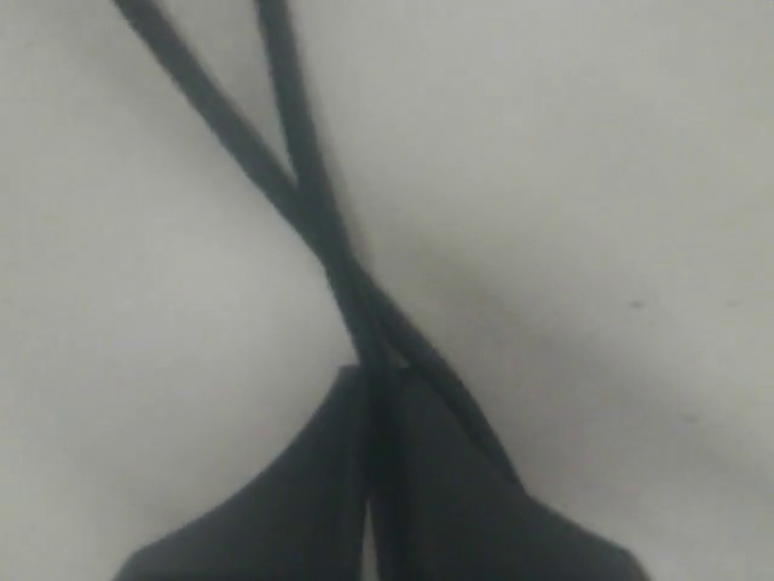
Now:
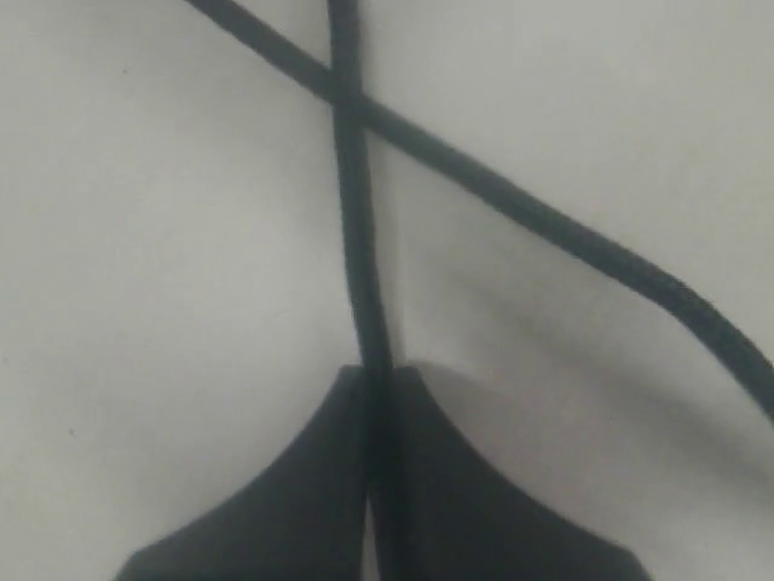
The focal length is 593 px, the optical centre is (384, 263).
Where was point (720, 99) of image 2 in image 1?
[570, 148]
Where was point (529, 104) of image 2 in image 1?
[398, 133]
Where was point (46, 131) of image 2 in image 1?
out of view
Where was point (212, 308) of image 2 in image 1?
[73, 303]
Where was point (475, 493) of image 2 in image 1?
on the gripper
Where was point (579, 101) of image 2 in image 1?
[445, 135]
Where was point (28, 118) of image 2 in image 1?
out of view
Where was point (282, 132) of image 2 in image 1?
[159, 133]
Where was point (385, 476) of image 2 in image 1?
on the gripper
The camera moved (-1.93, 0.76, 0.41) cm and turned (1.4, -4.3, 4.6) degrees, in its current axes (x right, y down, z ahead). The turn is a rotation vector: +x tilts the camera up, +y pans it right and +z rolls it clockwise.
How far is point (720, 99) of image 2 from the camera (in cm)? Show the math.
Same point in image 1: (570, 148)
Lens distortion: small
Corrected for the turn = (570, 148) rotated by (-1.4, 4.3, -4.6) degrees = (609, 143)
Shift in x = 609 − 720 = -111 px
Pixels from centre = 609 − 384 = 225 px
Depth = (focal length × move right − pixels from centre × move ahead) / shift = (593 × (-1.93) − 225 × 0.41) / (-111) = (-1144.49 − 92.25) / (-111) = -1236.74 / (-111) = 11.1 cm
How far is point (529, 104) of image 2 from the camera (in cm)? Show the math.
Same point in image 1: (398, 133)
Lens distortion: small
Corrected for the turn = (398, 133) rotated by (-1.4, 4.3, -4.6) degrees = (433, 145)
Shift in x = 433 − 529 = -96 px
Pixels from centre = 433 − 384 = 49 px
Depth = (focal length × move right − pixels from centre × move ahead) / shift = (593 × (-1.93) − 49 × 0.41) / (-96) = (-1144.49 − 20.09) / (-96) = -1164.58 / (-96) = 12.1 cm
